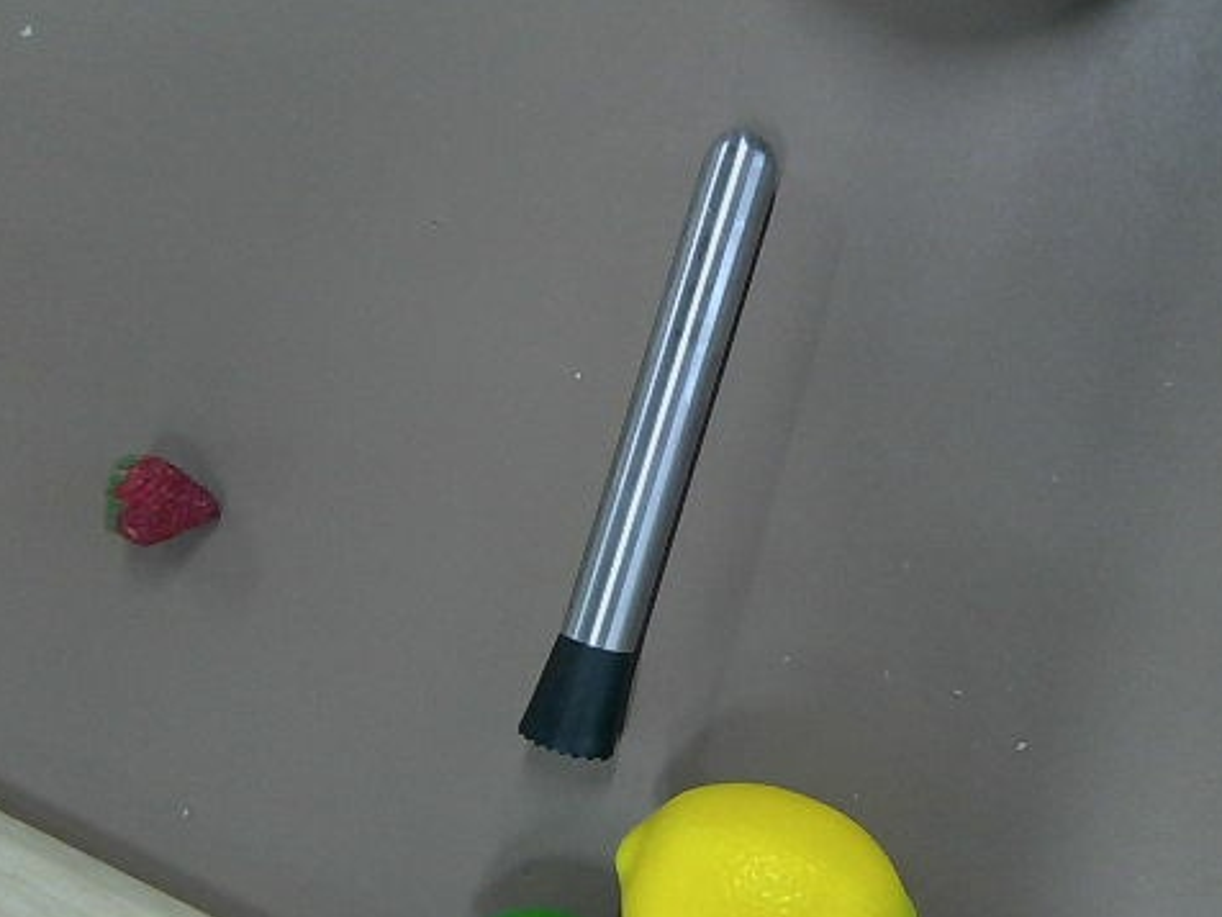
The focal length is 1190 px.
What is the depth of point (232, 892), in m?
0.430
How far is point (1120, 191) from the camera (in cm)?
36.9
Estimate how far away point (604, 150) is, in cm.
41.2
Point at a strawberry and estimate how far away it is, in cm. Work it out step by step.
Position in the image: (155, 504)
Edge pixels: (141, 543), (178, 467)
Size in pixels = √((178 − 141)² + (543 − 467)²) = 85 px
Actual size ≈ 3.0 cm
Depth = focal length × actual size ÷ size in pixels = 1190 × 3.0 ÷ 85 = 42.0 cm
